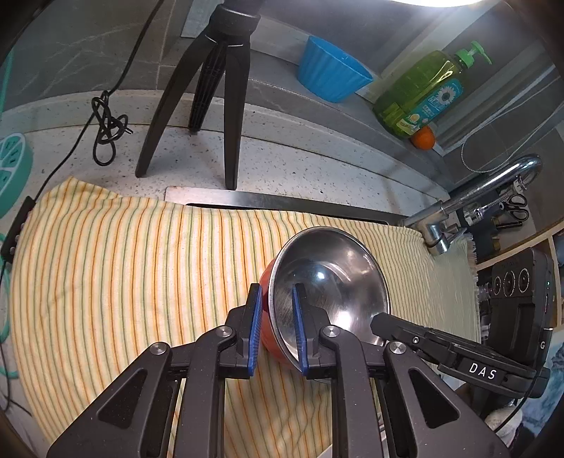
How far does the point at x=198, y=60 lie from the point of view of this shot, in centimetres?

Its depth is about 10.4 cm.

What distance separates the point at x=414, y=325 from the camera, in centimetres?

Close to 12.9 cm.

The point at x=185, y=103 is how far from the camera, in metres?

Roughly 0.202 m from the viewpoint.

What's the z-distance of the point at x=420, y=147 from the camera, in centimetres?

About 38.0 cm from the camera.

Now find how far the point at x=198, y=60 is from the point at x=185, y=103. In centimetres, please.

I get 11.8 cm.

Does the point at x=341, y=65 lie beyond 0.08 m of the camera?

yes

